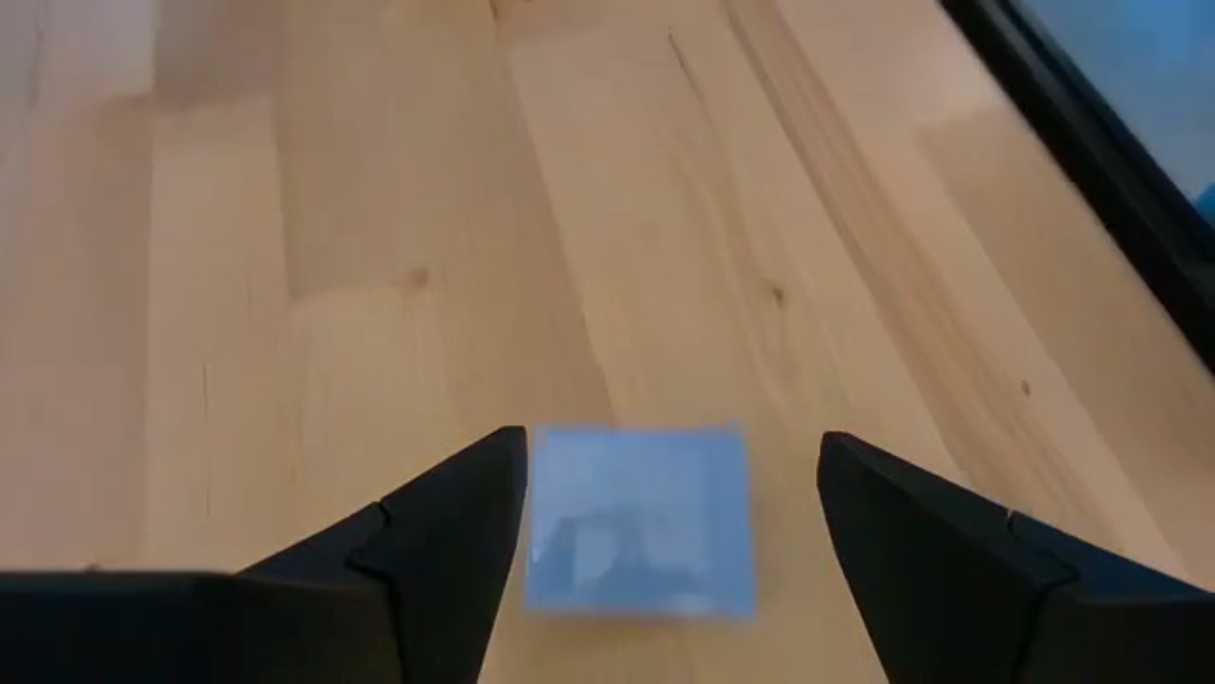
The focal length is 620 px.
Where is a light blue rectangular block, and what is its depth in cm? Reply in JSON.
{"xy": [638, 548], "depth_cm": 14.7}
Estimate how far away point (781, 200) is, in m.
0.223
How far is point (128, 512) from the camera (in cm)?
17.9
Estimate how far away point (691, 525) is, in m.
0.149
